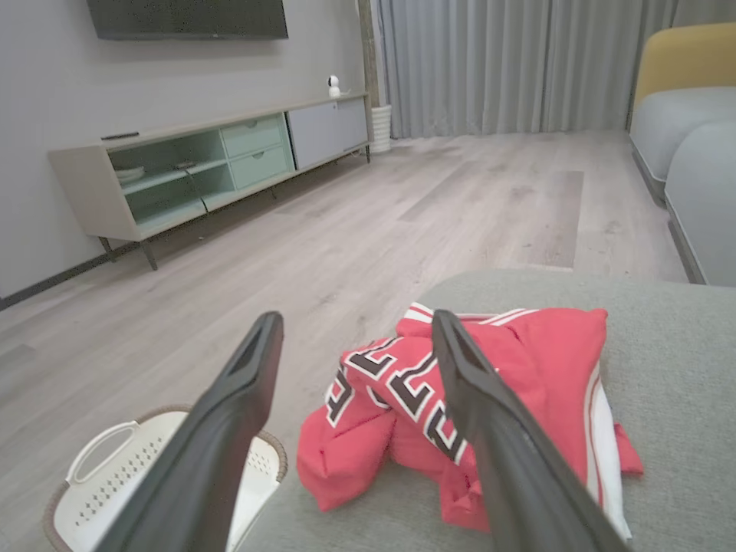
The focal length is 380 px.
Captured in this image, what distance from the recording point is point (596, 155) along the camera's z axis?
7.836ft

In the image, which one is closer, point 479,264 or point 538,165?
point 479,264

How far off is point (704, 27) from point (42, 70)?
3.204 meters

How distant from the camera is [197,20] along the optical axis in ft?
5.912

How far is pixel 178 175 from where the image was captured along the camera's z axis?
5.213 feet

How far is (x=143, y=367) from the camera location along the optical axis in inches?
37.08

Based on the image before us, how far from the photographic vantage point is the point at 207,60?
77.65 inches

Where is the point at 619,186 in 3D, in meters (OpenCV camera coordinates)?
(1.184, -0.420, 1.799)

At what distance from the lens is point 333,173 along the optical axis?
2763mm

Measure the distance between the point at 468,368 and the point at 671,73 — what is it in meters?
2.942

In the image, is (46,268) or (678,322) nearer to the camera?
(678,322)

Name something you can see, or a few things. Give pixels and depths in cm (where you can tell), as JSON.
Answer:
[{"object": "low TV cabinet", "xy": [210, 160], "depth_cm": 178.3}, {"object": "garment", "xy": [538, 369]}, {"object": "wood floor", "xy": [402, 215], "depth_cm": 178.6}, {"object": "white perforated basket", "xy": [118, 475], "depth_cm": 54.0}]

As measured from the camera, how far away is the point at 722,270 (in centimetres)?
73.3

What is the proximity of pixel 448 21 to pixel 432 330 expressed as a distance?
390.8 centimetres

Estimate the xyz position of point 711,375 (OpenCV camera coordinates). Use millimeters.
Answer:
(235, 68, 253)

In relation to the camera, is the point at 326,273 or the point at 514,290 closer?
the point at 514,290

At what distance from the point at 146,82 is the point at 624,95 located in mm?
3309

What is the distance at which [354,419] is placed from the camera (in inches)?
8.88
